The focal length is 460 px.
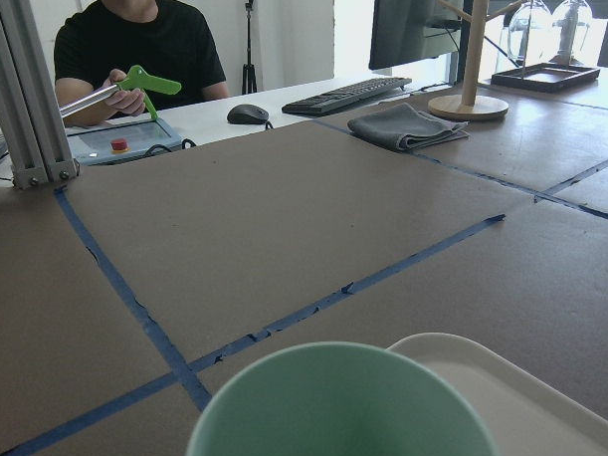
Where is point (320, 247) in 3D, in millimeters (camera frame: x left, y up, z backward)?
(-15, -17, -403)

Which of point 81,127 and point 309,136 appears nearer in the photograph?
point 309,136

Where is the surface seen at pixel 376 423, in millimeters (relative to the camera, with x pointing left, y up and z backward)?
(-28, -76, -179)

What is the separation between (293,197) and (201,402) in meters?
0.278

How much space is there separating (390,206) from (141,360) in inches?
11.14

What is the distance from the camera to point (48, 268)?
15.20 inches

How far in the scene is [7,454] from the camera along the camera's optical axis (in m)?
0.229

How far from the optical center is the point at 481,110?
29.35 inches

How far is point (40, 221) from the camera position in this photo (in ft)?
1.527

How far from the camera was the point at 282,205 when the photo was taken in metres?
0.481

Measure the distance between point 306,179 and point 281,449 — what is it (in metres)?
0.393

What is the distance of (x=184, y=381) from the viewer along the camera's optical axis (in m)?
0.270

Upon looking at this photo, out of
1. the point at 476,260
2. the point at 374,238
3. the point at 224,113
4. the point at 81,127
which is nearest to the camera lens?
the point at 476,260

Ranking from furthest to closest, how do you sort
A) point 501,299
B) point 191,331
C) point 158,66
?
point 158,66 > point 501,299 > point 191,331

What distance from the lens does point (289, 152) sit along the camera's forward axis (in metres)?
0.629

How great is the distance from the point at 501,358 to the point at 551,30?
1.046 m

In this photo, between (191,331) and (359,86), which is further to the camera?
(359,86)

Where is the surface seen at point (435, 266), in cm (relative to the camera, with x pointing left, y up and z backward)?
(-10.5, -3.1, -37.0)

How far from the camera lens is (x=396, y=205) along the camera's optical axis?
471 millimetres

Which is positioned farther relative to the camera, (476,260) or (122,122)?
(122,122)

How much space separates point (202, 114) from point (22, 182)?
0.768 m

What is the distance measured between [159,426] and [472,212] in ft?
1.115

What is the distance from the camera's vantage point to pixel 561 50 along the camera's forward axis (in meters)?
1.061
